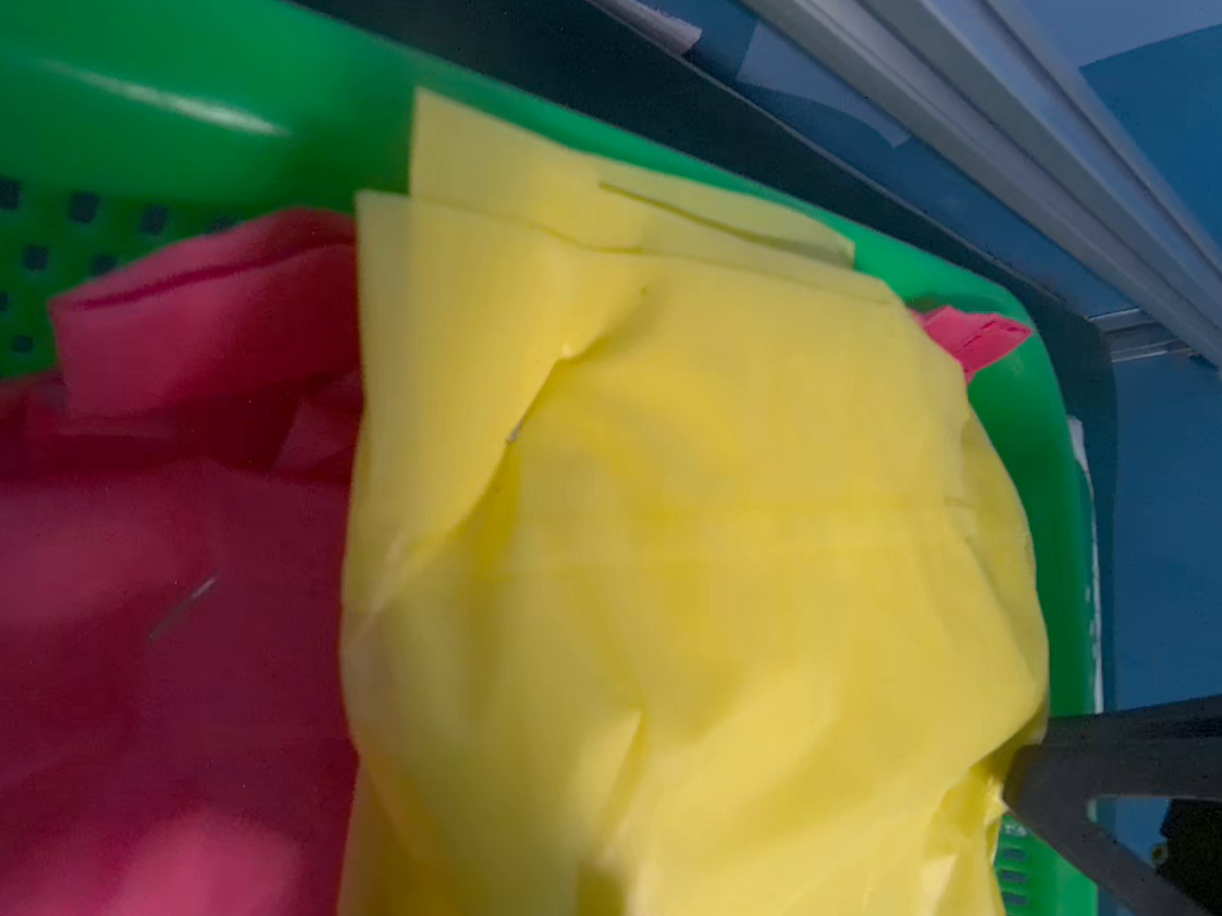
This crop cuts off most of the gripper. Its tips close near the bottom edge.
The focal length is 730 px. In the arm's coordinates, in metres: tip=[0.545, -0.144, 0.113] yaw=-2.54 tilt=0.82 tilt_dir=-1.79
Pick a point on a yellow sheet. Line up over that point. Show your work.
Yellow sheet: pixel (694, 638)
Going straight down, the gripper lands at: (516, 904)
Offset right in the image ≈ 0.016 m
Offset up in the image ≈ 0.033 m
Image right, in the arm's axes = (cos(yaw), sin(yaw)) = (cos(-2.54), sin(-2.54)) = (-0.824, -0.566)
Image up, in the arm's axes = (-sin(yaw), cos(yaw)) = (0.566, -0.824)
Move = offset right × image right + offset up × image up = 0.016 × (-0.824, -0.566) + 0.033 × (0.566, -0.824) = (0.005, -0.036) m
New position = tip + move = (0.545, -0.144) + (0.005, -0.036) = (0.550, -0.180) m
Length of the move = √(0.005² + (-0.036)²) = 0.036 m
Lined up before moving (within 0.02 m)? 0.036 ≥ 0.02, so no
